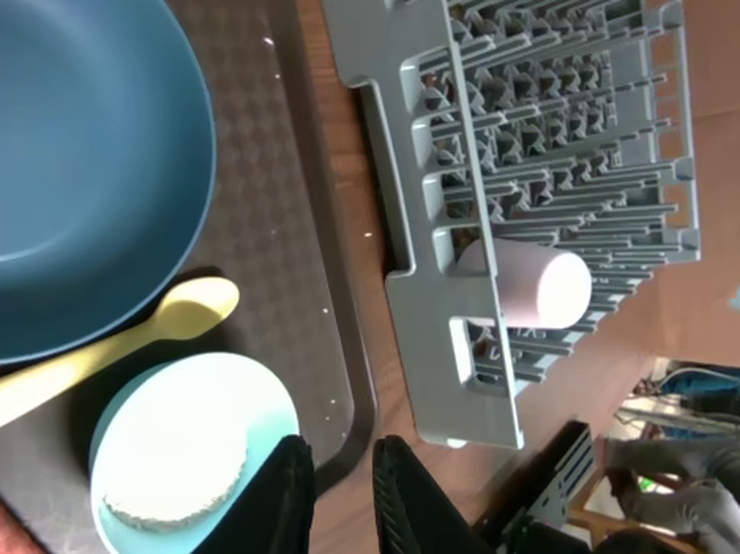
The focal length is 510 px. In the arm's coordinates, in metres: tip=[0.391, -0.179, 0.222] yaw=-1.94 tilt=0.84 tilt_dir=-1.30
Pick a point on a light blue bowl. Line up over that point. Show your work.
Light blue bowl: at (240, 389)
Where the gripper would land: (71, 355)
Gap right in the picture ≈ 0.100 m
Gap up in the picture ≈ -0.031 m
Picture right, in the arm's axes = (cos(yaw), sin(yaw)) = (cos(-1.94), sin(-1.94)) = (-0.361, -0.933)
Picture up, in the arm's axes = (-sin(yaw), cos(yaw)) = (0.933, -0.361)
Move = gap right · picture right + gap up · picture up = 0.100 · (-0.361, -0.933) + (-0.031) · (0.933, -0.361) = (-0.065, -0.082) m
Goal = tip + move = (0.391, -0.179) + (-0.065, -0.082) = (0.326, -0.261) m
Length of the move = √((-0.065)² + (-0.082)²) = 0.105 m
Already lined up (within 0.02 m)? 0.105 ≥ 0.02, so no
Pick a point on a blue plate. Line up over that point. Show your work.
Blue plate: at (22, 145)
Where the gripper would land: (71, 355)
Gap right in the picture ≈ -0.013 m
Gap up in the picture ≈ 0.100 m
Picture right, in the arm's axes = (cos(yaw), sin(yaw)) = (cos(-1.94), sin(-1.94)) = (-0.361, -0.933)
Picture up, in the arm's axes = (-sin(yaw), cos(yaw)) = (0.933, -0.361)
Move = gap right · picture right + gap up · picture up = -0.013 · (-0.361, -0.933) + 0.100 · (0.933, -0.361) = (0.098, -0.024) m
Goal = tip + move = (0.391, -0.179) + (0.098, -0.024) = (0.489, -0.203) m
Length of the move = √(0.098² + (-0.024)²) = 0.101 m
Already lined up (within 0.02 m)? 0.101 ≥ 0.02, so no
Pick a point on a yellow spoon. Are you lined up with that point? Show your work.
Yellow spoon: at (201, 300)
Where the gripper would land: (71, 355)
Gap right in the picture ≈ 0.081 m
Gap up in the picture ≈ 0.022 m
Picture right, in the arm's axes = (cos(yaw), sin(yaw)) = (cos(-1.94), sin(-1.94)) = (-0.361, -0.933)
Picture up, in the arm's axes = (-sin(yaw), cos(yaw)) = (0.933, -0.361)
Move = gap right · picture right + gap up · picture up = 0.081 · (-0.361, -0.933) + 0.022 · (0.933, -0.361) = (-0.009, -0.084) m
Goal = tip + move = (0.391, -0.179) + (-0.009, -0.084) = (0.382, -0.263) m
Length of the move = √((-0.009)² + (-0.084)²) = 0.084 m
Lined up (within 0.02 m)? 0.084 ≥ 0.02, so no
